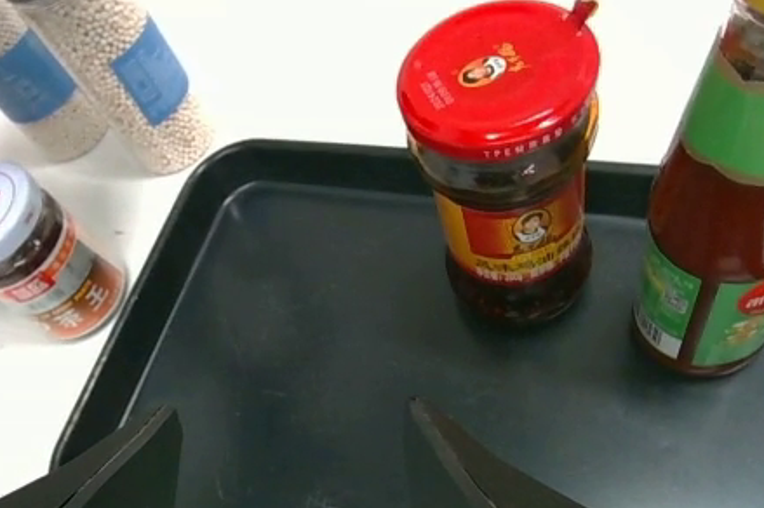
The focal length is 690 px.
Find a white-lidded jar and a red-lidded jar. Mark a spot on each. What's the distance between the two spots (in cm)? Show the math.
White-lidded jar: pixel (2, 228), depth ≈ 33.5 cm
Red-lidded jar: pixel (496, 87), depth ≈ 21.9 cm
Gap across the image ≈ 21.3 cm
Depth gap = 33.5 − 21.9 = 11.6 cm
Total distance = √(gap across the image² + depth gap²) = √(21.3² + 11.6²) = 24.3 cm
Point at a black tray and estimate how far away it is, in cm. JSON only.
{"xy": [293, 310], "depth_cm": 37.1}
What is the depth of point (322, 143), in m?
0.387
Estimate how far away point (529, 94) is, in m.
0.214
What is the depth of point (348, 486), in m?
0.316
